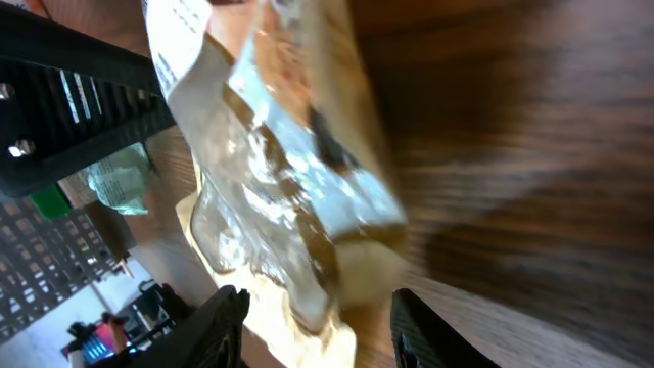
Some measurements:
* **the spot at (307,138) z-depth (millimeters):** 80
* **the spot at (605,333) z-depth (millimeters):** 70
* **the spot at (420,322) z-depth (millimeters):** 72
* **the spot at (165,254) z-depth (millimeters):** 443
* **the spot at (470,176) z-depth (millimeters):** 76
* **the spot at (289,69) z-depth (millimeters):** 76
